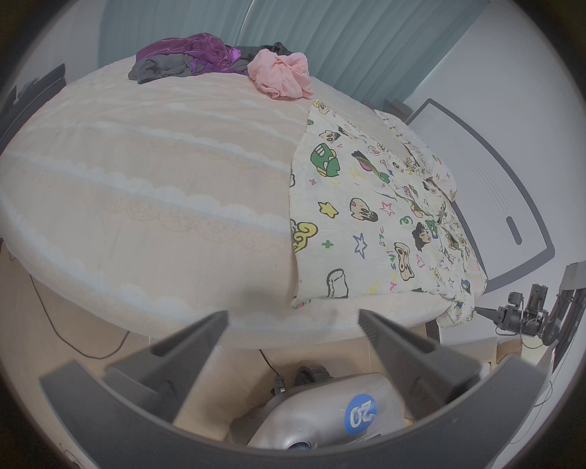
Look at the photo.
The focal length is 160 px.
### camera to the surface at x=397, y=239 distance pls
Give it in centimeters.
About 18.2 centimeters from the camera.

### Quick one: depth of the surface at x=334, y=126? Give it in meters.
0.309 meters, roughly.

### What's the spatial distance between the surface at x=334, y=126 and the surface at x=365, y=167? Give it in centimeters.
I'd say 16.5 centimeters.

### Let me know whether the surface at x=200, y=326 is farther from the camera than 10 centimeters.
no

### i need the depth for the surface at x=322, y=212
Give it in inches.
Maybe 5.8 inches.

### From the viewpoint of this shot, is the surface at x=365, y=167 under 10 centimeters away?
no

